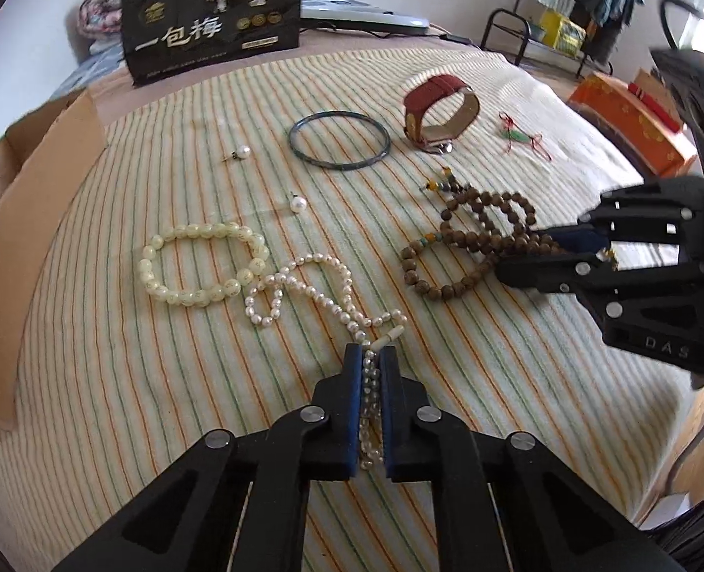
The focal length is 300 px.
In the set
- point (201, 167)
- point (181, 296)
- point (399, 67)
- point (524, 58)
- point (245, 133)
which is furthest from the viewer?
point (524, 58)

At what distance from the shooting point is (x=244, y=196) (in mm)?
161

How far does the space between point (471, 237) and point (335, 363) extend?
9.1 cm

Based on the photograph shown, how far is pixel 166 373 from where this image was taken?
0.112m

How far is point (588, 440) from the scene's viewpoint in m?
0.106

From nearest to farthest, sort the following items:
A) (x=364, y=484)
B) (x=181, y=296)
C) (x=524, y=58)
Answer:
(x=364, y=484) → (x=181, y=296) → (x=524, y=58)

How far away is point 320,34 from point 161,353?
1.571ft

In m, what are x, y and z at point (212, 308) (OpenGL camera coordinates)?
(-0.063, -0.010, -0.128)

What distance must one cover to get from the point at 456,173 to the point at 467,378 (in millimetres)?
135

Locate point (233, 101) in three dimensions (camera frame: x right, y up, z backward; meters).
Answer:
(-0.107, 0.161, -0.218)

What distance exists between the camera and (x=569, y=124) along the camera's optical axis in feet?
0.915

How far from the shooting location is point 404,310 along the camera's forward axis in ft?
0.446

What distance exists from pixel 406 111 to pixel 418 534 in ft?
0.760

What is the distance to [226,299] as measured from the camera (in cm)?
13.0

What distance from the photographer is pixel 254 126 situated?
19.8 cm

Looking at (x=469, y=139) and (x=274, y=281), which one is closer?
(x=274, y=281)

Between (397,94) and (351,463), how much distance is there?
280 mm

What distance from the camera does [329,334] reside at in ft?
0.417

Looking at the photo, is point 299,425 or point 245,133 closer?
point 299,425

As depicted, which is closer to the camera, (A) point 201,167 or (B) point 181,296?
(B) point 181,296

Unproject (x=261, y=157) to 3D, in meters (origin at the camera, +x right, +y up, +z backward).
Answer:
(-0.060, 0.082, -0.179)

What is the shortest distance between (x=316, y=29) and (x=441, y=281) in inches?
19.04

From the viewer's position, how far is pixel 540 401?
4.63 inches
